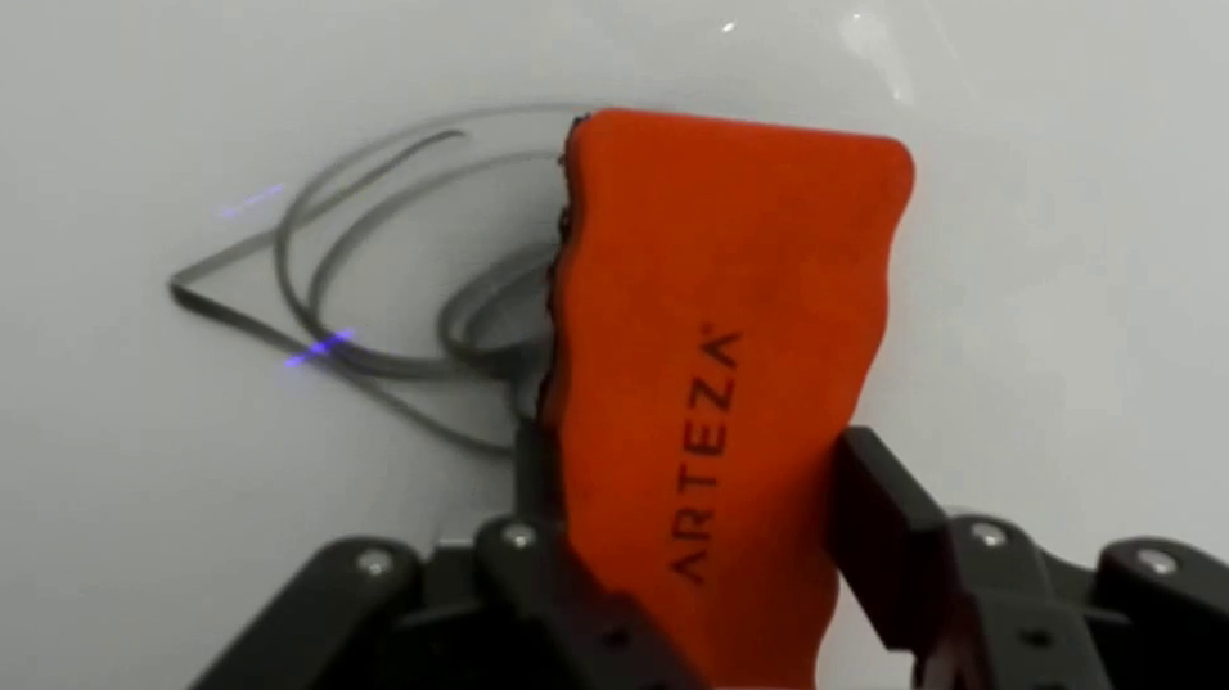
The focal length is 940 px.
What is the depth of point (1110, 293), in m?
0.20
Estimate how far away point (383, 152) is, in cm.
20.1
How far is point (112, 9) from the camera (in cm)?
20.1
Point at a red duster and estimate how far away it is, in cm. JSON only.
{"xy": [715, 262], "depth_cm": 15.0}
